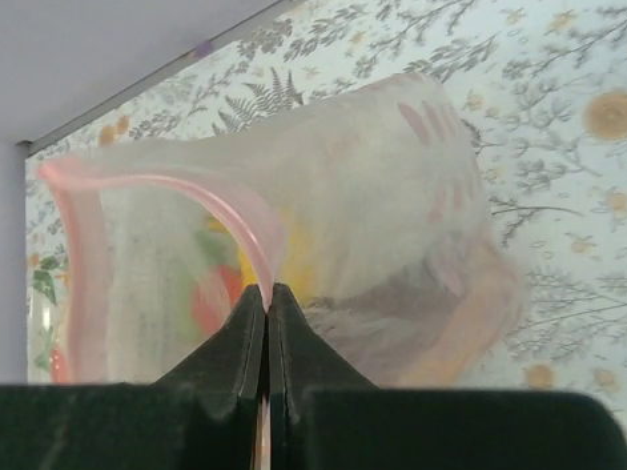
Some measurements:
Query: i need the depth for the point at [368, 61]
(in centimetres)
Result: 53.4
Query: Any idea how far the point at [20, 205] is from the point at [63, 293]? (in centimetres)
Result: 23.9
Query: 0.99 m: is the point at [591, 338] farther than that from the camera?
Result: No
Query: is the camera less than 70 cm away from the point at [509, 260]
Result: Yes
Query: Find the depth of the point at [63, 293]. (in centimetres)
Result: 77.3
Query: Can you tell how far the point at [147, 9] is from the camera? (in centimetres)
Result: 60.7
